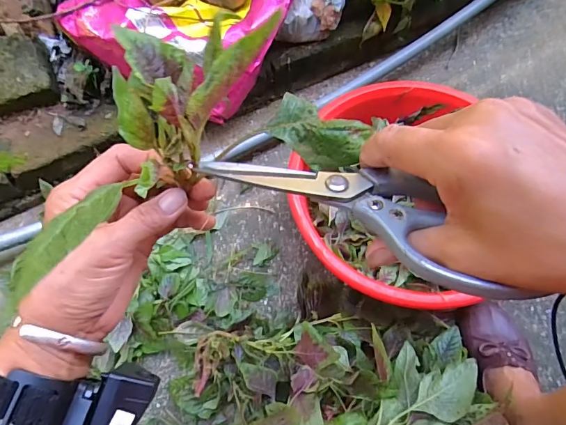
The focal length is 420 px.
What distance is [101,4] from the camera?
0.64m

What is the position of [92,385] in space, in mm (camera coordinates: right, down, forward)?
(-119, 108, 265)

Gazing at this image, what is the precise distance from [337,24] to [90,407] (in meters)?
0.69

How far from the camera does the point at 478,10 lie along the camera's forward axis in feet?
2.62

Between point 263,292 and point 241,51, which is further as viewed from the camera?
point 263,292

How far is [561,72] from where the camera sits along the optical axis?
0.81 meters

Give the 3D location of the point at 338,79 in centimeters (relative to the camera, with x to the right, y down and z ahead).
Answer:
(10.9, -26.1, 83.0)

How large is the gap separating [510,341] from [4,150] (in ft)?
2.67

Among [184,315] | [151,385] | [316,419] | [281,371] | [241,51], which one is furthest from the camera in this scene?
[184,315]

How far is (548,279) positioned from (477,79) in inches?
29.80

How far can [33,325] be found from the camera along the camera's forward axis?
24.2 centimetres

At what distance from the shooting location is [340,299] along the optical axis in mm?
653

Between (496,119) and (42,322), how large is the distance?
25.8 centimetres

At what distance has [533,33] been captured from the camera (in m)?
0.85

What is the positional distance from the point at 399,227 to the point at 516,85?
2.407ft

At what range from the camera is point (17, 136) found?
27.12 inches

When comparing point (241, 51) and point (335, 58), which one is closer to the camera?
point (241, 51)

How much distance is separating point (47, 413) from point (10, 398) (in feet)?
0.07

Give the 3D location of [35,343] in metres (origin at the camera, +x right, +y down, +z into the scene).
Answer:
(-0.142, 0.075, 0.242)

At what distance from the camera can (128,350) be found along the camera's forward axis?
601 millimetres

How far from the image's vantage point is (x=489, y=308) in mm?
623

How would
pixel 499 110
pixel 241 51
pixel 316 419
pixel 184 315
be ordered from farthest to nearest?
pixel 184 315, pixel 316 419, pixel 241 51, pixel 499 110

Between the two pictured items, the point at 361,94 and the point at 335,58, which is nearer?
the point at 361,94
